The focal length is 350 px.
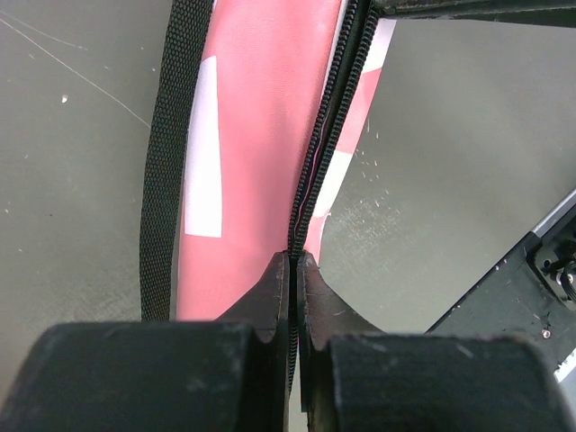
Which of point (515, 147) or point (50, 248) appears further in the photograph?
point (515, 147)

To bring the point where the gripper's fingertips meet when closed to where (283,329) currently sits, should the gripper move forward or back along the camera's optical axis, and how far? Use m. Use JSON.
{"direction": "back", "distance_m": 0.076}

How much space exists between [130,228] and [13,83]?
0.122 m

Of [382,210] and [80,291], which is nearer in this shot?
[80,291]

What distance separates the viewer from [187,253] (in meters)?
0.183

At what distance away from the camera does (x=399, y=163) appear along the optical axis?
29.1 cm

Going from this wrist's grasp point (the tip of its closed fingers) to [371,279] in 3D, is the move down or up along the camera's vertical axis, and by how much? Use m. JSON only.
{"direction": "down", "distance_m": 0.032}

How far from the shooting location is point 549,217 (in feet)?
1.053

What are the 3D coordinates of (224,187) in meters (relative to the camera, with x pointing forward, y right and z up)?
(0.168, -0.033, 0.014)

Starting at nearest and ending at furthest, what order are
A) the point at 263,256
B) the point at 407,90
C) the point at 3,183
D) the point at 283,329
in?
the point at 283,329
the point at 263,256
the point at 3,183
the point at 407,90

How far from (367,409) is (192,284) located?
16.8 centimetres

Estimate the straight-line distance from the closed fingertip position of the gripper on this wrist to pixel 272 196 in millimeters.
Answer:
31

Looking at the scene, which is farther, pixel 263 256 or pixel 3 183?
pixel 3 183

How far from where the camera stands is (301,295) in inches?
3.89

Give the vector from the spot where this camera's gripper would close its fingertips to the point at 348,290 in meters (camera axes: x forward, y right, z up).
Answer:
(0.136, 0.045, -0.041)

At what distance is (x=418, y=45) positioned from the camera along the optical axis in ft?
0.955

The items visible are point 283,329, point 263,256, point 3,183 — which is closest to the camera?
point 283,329

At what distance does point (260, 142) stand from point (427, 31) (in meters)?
0.221

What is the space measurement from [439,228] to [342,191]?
93 millimetres

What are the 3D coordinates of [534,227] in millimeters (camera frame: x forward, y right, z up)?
(318, 221, -10)

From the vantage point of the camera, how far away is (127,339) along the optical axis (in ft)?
0.109

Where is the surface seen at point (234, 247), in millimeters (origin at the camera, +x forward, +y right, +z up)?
(171, -28, -15)

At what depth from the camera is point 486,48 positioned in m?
0.304

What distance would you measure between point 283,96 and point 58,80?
0.183 m

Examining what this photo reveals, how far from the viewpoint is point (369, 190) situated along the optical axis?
286 millimetres

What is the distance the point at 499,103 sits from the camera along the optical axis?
0.308 metres

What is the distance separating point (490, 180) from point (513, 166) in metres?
0.027
